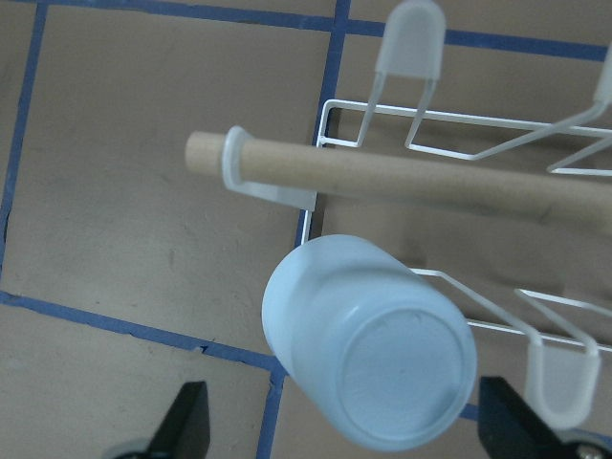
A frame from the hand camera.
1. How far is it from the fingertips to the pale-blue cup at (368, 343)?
0.031 metres.
